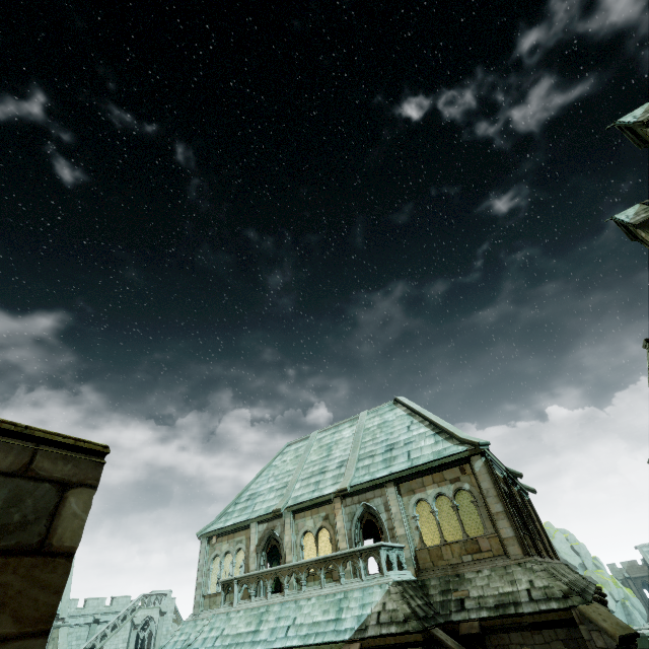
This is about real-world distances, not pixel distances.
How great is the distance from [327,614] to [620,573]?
78691 mm

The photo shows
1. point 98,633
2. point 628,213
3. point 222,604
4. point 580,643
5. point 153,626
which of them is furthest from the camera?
point 153,626

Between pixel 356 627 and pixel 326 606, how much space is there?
1.79 meters

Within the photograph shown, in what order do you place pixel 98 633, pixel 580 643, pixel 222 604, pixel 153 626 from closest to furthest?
pixel 580 643 < pixel 222 604 < pixel 98 633 < pixel 153 626

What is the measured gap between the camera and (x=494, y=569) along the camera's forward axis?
1222 centimetres

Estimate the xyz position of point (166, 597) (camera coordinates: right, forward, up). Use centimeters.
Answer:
(-1948, 4009, -3377)

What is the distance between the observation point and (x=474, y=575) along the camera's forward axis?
12.4m

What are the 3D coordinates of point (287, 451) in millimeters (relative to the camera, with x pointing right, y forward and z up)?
(-2898, 25406, -9964)

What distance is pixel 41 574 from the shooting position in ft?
6.68

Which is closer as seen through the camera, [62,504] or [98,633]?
[62,504]

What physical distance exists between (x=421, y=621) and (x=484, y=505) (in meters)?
5.14

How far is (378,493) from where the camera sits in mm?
16250

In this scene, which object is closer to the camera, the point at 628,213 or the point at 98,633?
the point at 628,213

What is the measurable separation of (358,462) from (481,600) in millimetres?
8325

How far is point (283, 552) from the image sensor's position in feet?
57.4

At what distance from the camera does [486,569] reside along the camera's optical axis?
1238 cm

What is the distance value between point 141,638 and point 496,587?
44.5 m

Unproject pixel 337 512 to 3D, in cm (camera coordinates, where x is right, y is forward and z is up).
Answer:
(66, 1692, -981)

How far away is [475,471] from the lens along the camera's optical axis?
1436 cm

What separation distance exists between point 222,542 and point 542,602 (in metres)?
17.2

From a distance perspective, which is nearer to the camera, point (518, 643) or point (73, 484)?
point (73, 484)

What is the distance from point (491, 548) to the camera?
42.1 feet

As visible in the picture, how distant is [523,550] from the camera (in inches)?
481
